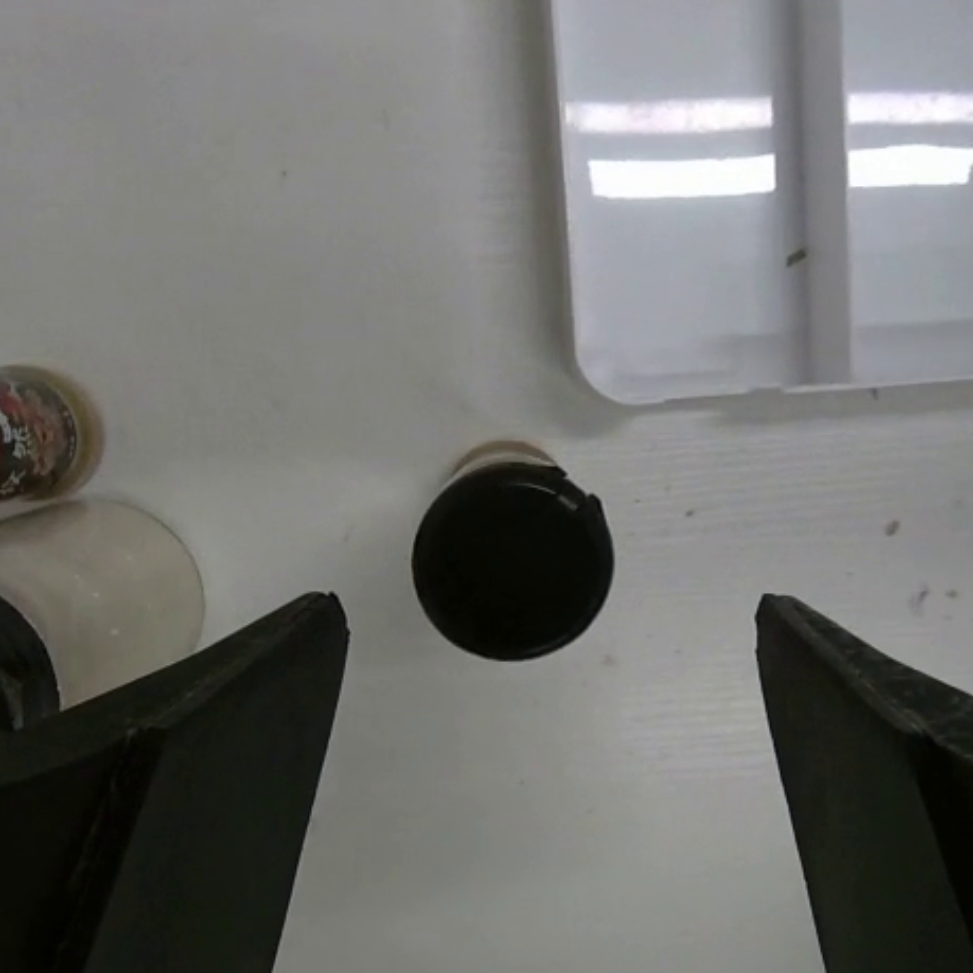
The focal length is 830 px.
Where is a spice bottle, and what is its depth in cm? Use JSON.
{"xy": [7, 433], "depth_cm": 20.6}
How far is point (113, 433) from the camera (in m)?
0.26
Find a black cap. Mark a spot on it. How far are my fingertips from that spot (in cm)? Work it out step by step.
Where the fingertips would meet: pixel (547, 611), depth ≈ 14.9 cm
Black cap: pixel (516, 541), depth ≈ 16.6 cm
Forward = object depth − fingertip depth = 16.6 − 14.9 = 1.7 cm
Right of the fingertips ≈ -0.7 cm
Down from the fingertips ≈ -1.2 cm
Straight-line distance = √(forward² + right² + down²) = √(1.7² + (-0.7)² + (-1.2)²) = 2.2 cm
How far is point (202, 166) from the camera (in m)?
0.24
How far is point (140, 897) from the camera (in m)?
0.08
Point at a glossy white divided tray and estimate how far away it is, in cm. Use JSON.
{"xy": [825, 191], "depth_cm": 26.0}
